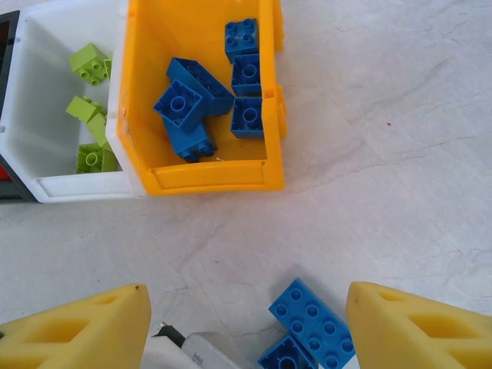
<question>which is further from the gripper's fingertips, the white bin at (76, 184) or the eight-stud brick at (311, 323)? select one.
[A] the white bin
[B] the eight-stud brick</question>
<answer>[A]</answer>
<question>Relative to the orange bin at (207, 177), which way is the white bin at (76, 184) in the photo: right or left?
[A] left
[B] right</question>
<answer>[A]</answer>
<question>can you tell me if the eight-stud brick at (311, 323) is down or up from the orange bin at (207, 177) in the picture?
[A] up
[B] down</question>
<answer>[B]</answer>
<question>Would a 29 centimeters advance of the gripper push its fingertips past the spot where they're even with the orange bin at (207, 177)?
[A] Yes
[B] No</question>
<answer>[A]</answer>
